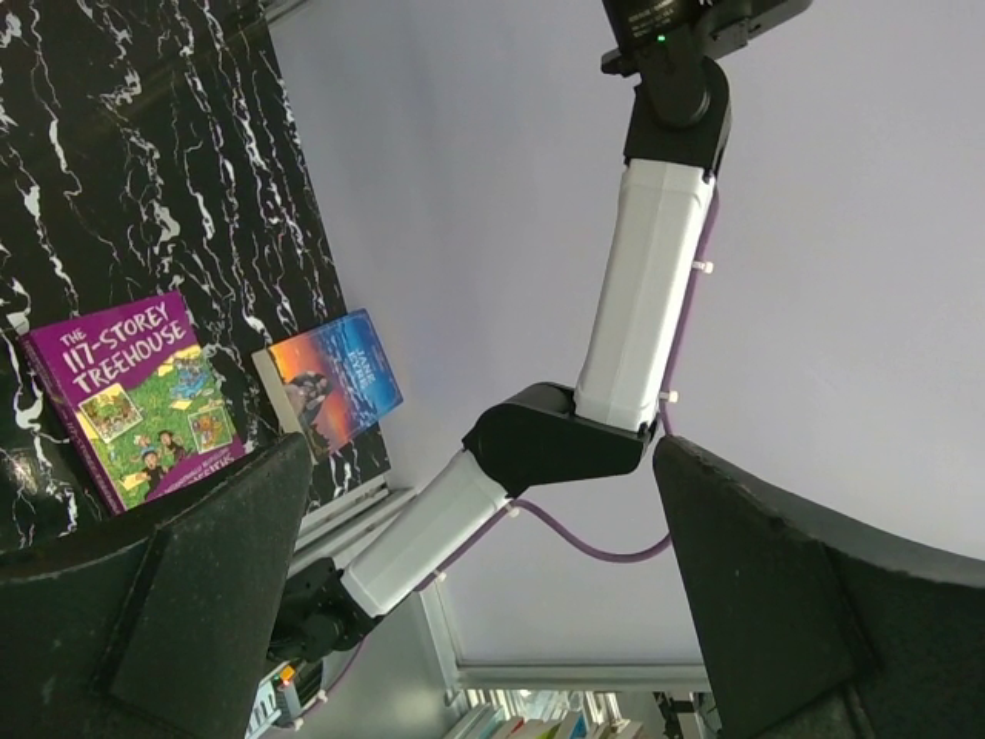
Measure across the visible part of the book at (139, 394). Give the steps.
True size ~ 13.3 cm
Opposite edges: (66, 425), (209, 366)
Size in pixels = sqrt((209 - 66)**2 + (425 - 366)**2) = 155 px
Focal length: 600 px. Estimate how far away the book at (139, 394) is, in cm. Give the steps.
Depth = focal length * true size / size in pixels = 600 * 13.3 / 155 = 51.5 cm
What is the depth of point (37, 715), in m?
0.062
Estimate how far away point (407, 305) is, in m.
0.852
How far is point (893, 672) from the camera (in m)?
0.065
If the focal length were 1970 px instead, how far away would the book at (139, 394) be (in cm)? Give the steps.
Depth = focal length * true size / size in pixels = 1970 * 13.3 / 155 = 169.0 cm
